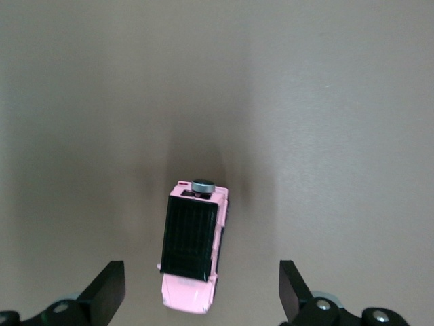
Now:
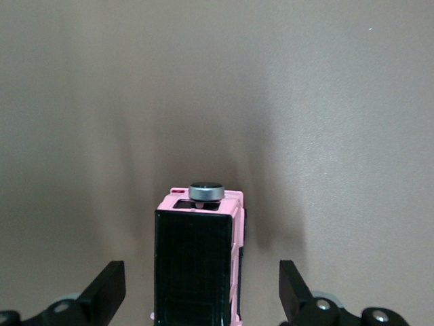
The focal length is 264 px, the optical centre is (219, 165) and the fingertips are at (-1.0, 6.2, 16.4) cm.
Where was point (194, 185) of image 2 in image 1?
[195, 181]
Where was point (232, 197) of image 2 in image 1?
[220, 191]
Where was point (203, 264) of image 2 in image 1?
[196, 234]
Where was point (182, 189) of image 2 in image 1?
[186, 182]
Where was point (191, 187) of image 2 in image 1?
[193, 182]
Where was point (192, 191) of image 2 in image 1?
[194, 185]
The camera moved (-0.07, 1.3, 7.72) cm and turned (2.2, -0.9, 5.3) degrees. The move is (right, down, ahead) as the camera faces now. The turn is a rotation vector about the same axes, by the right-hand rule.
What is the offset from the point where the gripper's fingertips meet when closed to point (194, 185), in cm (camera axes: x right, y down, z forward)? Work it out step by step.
Same point in image 1: (195, 181)
Lens distortion: small
With the camera's turn undone = (195, 181) rotated by (-2.2, 0.9, -5.3) degrees = (201, 193)
Parallax in y = 193 − 185 = 8 px, too small to triangulate
Depth by eye ≈ 15.9 cm
Right of the camera = (x − centre x) × depth / focal length = (194 − 219) × 15.9 / 264 = -1.5 cm
Down from the camera = (y − centre y) × depth / focal length = (185 − 165) × 15.9 / 264 = 1.2 cm
From the fingertips = (right, down, depth) − fingertips = (-1.5, 1.2, 15.9) − (-1.0, 6.2, 16.4) = (-0.5, -5.0, -0.5) cm
Between the fingers? no
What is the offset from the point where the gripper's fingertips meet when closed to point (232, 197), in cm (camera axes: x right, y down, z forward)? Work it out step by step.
Same point in image 1: (220, 191)
Lens distortion: small
With the camera's turn undone = (220, 191) rotated by (-2.2, 0.9, -5.3) degrees = (227, 201)
Parallax in x = 227 − 232 = -5 px, too small to triangulate
Depth by eye ≈ 16.8 cm
Right of the camera = (x − centre x) × depth / focal length = (232 − 219) × 16.8 / 264 = 0.8 cm
Down from the camera = (y − centre y) × depth / focal length = (197 − 165) × 16.8 / 264 = 2.0 cm
From the fingertips = (right, down, depth) − fingertips = (0.8, 2.0, 16.8) − (-1.0, 6.2, 16.4) = (1.8, -4.2, 0.4) cm
Between the fingers? no
